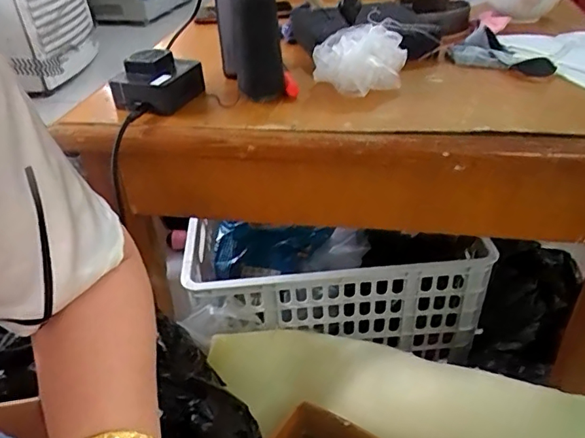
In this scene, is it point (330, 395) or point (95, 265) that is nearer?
point (95, 265)

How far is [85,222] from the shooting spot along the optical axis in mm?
310

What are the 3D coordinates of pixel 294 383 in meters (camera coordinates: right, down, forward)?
(0.003, 0.257, 0.795)

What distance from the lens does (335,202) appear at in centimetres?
51.5

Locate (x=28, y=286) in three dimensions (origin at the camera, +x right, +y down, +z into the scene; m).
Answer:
(-0.148, 0.038, 0.285)

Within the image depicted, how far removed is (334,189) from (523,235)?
0.630 feet

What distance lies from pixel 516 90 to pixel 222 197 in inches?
13.37

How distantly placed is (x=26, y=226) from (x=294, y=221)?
0.309 m

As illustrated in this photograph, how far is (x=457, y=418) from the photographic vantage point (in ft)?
2.287

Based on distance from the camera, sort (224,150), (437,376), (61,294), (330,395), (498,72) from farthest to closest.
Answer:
(330,395)
(437,376)
(498,72)
(224,150)
(61,294)

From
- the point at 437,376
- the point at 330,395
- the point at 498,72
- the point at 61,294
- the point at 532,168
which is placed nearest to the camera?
the point at 61,294

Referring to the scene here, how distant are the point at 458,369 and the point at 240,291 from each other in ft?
1.090

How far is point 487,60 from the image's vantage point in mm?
581

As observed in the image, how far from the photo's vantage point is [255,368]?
79.3 cm

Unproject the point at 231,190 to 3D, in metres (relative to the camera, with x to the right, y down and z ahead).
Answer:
(-0.063, -0.030, 0.532)

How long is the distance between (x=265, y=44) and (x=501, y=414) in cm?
54.7

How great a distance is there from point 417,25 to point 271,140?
27.4cm

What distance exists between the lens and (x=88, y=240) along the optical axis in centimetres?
31.1

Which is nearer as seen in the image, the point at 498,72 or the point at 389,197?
the point at 389,197

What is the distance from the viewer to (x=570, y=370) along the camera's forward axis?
595 millimetres

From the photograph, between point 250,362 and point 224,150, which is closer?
point 224,150

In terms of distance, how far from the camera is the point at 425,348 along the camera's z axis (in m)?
0.883

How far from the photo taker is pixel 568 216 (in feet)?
1.560
